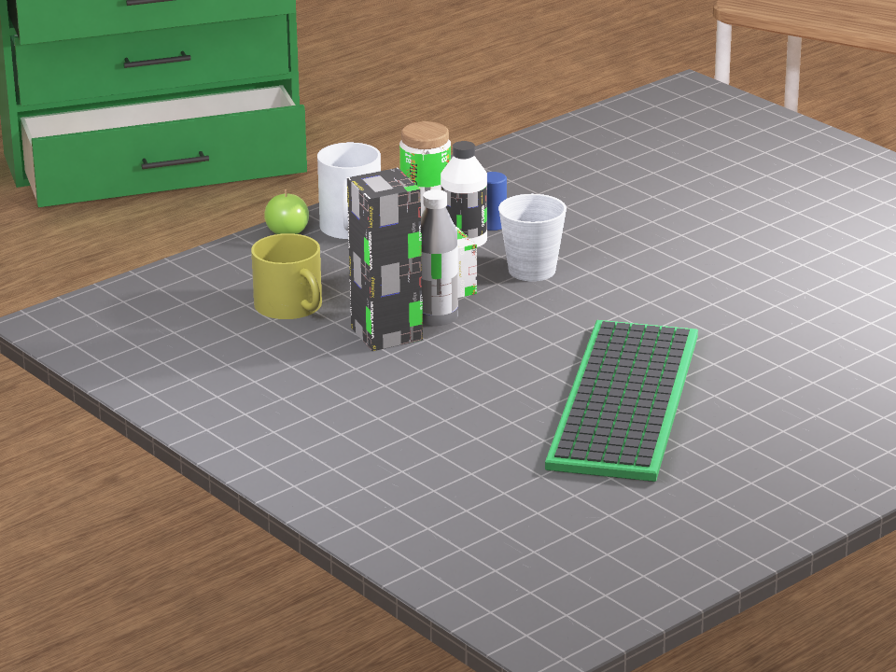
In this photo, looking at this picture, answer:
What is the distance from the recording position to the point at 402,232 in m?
3.272

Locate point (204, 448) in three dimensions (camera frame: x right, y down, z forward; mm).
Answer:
(-287, 133, 3123)

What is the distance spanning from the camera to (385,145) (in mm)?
5549

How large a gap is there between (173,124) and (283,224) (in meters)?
1.719

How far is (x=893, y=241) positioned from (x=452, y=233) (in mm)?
650

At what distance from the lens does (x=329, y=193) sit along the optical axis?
359.2 cm

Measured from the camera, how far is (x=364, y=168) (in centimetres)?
357.1

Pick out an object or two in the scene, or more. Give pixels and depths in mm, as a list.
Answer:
- mug (287, 276): 3380 mm
- cup (532, 234): 3453 mm

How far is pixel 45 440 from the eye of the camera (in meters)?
4.485

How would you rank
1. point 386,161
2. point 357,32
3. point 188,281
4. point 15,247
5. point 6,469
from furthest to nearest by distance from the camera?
point 357,32
point 386,161
point 15,247
point 6,469
point 188,281

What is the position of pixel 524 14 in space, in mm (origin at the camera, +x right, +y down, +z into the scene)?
(178, -753, 6201)

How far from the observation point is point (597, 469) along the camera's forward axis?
3.055 m

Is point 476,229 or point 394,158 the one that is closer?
point 476,229

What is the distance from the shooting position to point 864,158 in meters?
3.834

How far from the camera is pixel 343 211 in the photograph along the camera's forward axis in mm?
3558

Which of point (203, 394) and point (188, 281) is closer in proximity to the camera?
point (203, 394)

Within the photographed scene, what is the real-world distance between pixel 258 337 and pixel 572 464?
0.514 m

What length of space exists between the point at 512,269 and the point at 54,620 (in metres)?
0.995
